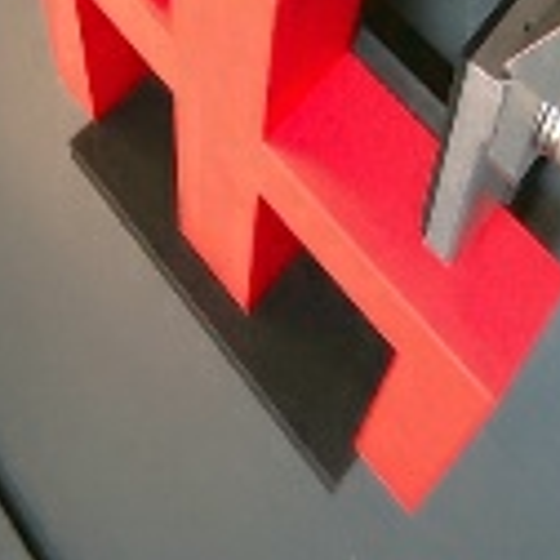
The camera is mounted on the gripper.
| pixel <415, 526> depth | 23 cm |
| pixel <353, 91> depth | 16 cm |
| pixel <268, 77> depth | 14 cm |
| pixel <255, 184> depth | 17 cm |
